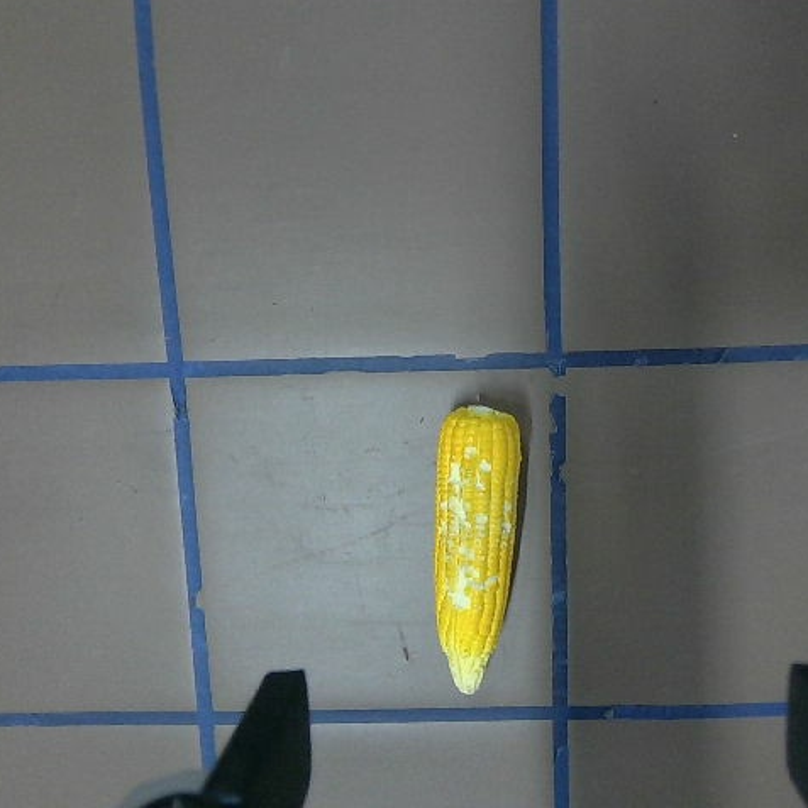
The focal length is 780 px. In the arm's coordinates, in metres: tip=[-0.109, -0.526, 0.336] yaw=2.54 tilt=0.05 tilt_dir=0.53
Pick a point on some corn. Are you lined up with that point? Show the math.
Corn: at (481, 439)
Spot straight below the gripper: (513, 423)
Gap right in the picture ≈ -0.018 m
Gap up in the picture ≈ -0.007 m
Picture right, in the arm's axes = (cos(yaw), sin(yaw)) = (cos(2.54), sin(2.54)) = (-0.824, 0.566)
Picture up, in the arm's axes = (-sin(yaw), cos(yaw)) = (-0.566, -0.824)
Move = gap right × picture right + gap up × picture up = -0.018 × (-0.824, 0.566) + (-0.007) × (-0.566, -0.824) = (0.019, -0.004) m
Goal = tip + move = (-0.109, -0.526) + (0.019, -0.004) = (-0.090, -0.530) m
Distance to move = √(0.019² + (-0.004)²) = 0.019 m
Lined up (within 0.02 m)? 0.019 < 0.02, so yes
